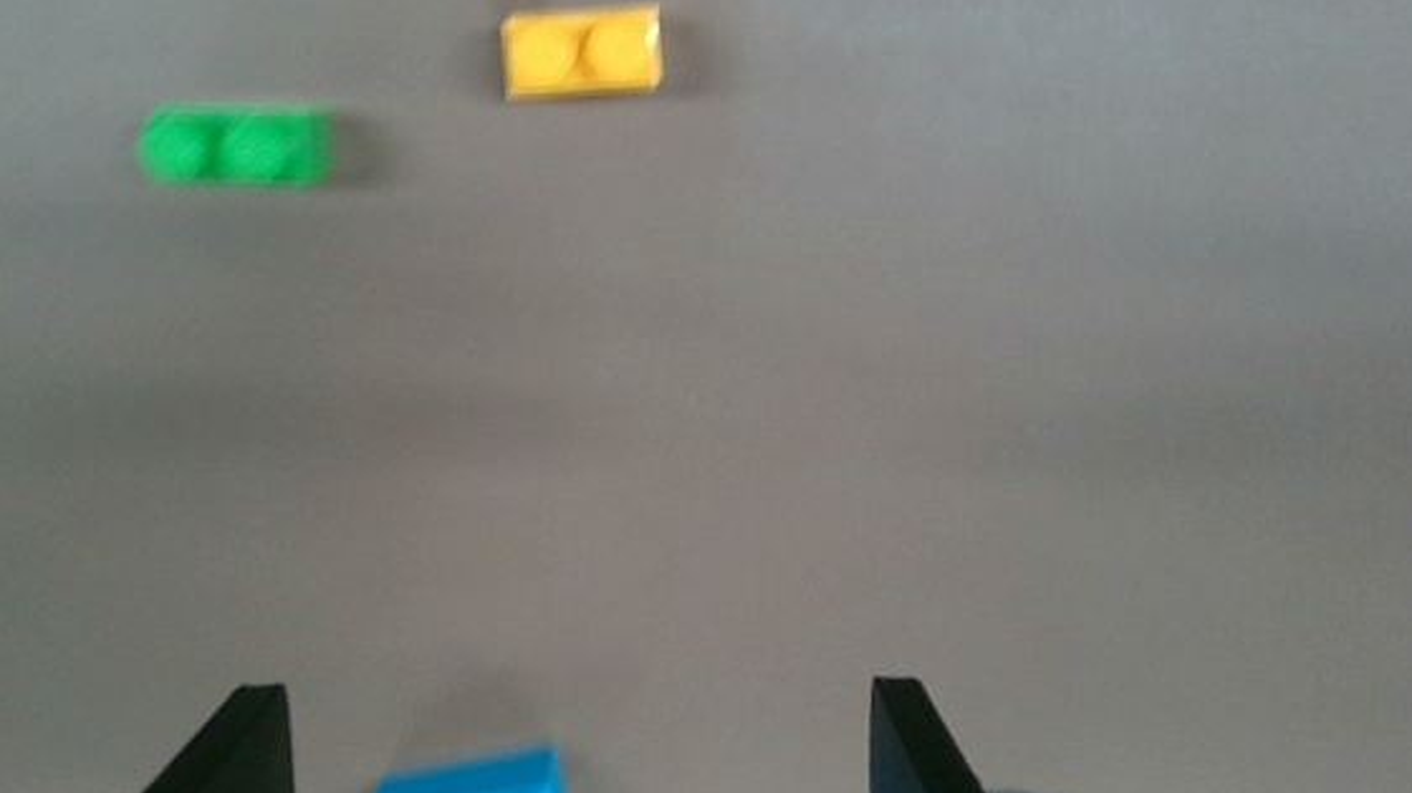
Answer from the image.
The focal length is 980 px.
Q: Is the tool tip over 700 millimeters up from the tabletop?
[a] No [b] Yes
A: a
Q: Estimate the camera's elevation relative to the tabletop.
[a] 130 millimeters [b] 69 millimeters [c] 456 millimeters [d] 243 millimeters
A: c
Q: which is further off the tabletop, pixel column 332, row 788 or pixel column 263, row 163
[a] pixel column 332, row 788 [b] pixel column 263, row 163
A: b
